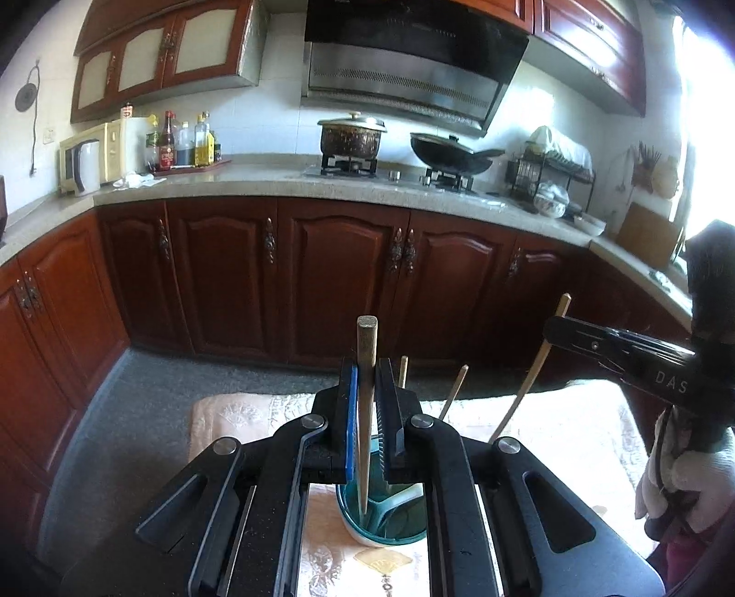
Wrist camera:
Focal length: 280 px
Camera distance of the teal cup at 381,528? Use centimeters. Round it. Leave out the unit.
23

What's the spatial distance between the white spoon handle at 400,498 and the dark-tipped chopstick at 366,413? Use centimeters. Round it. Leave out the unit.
17

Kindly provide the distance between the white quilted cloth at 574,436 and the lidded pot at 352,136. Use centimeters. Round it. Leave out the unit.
96

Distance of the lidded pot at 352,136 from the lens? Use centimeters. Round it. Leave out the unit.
78

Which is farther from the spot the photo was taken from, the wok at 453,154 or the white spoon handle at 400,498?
wok

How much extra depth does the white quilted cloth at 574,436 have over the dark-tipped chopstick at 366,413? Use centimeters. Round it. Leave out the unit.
23

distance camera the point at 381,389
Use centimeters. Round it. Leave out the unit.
10

